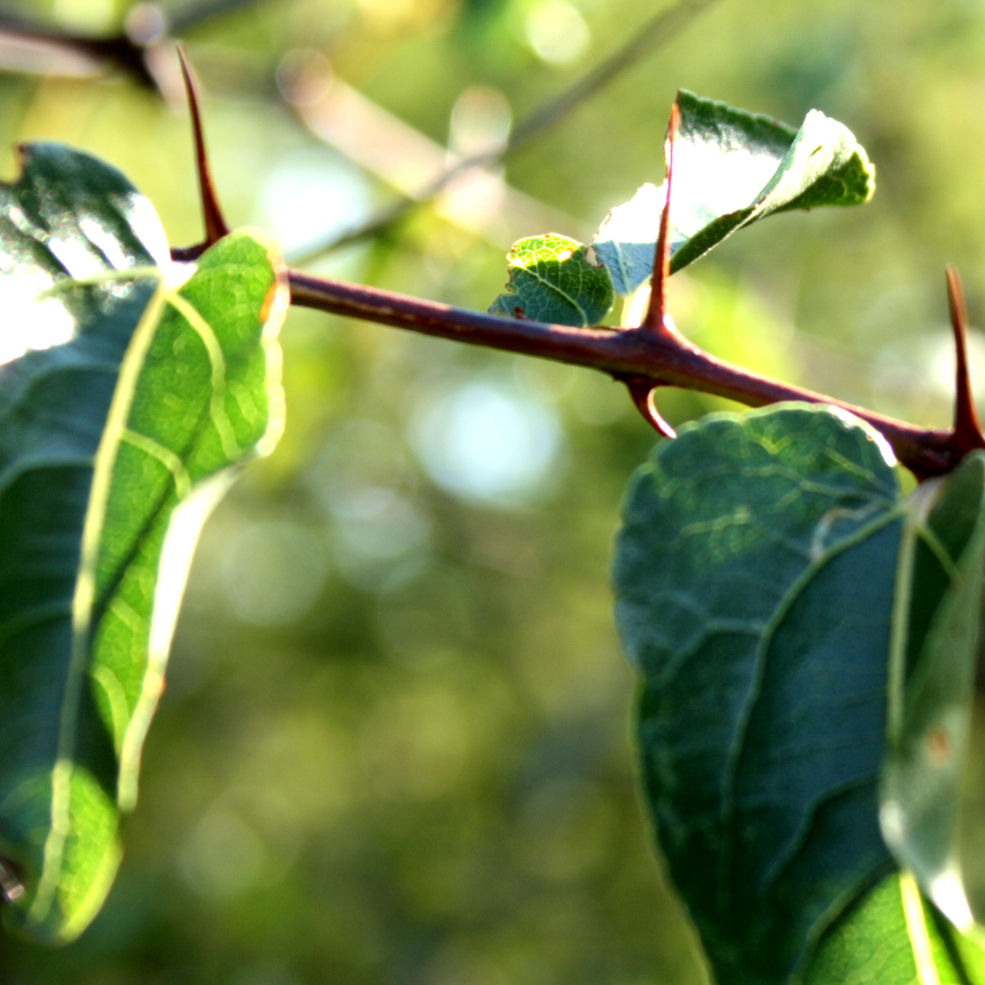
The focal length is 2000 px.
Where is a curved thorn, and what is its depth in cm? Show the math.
Position in the image: (665, 233)
Edges: (649, 418), (676, 101)
Span in the image = √((676 - 649)² + (418 - 101)²) = 318 px
True span ≈ 1.6 cm
Distance from the camera = focal length · true span / span in the image = 2000 · 1.6 / 318 = 10.1 cm
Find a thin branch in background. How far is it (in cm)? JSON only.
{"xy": [681, 5], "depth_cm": 17.0}
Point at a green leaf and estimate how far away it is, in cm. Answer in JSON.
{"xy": [820, 799], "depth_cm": 9.1}
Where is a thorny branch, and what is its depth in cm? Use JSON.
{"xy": [904, 442], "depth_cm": 10.3}
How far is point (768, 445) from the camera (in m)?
0.10
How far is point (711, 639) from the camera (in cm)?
9.4
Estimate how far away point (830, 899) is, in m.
0.09
